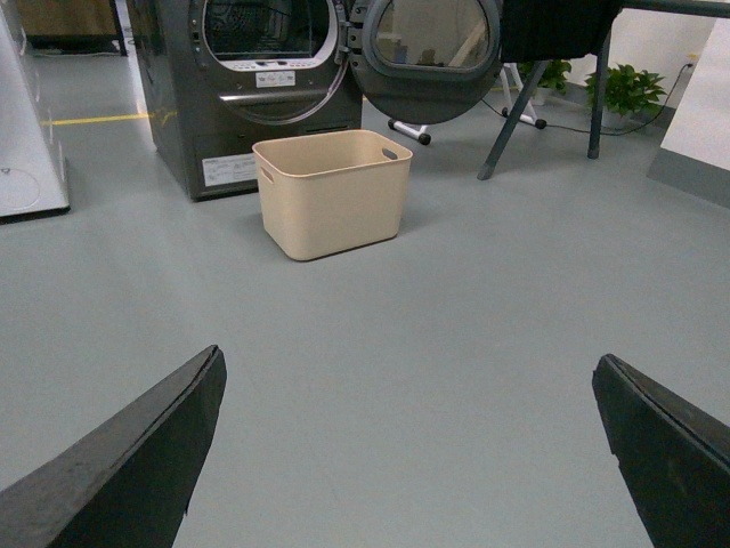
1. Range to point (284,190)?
1103 millimeters
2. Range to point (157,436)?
74 millimeters
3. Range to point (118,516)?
65 millimeters
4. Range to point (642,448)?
85 millimeters
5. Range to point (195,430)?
87 millimeters
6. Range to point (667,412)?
79 millimeters
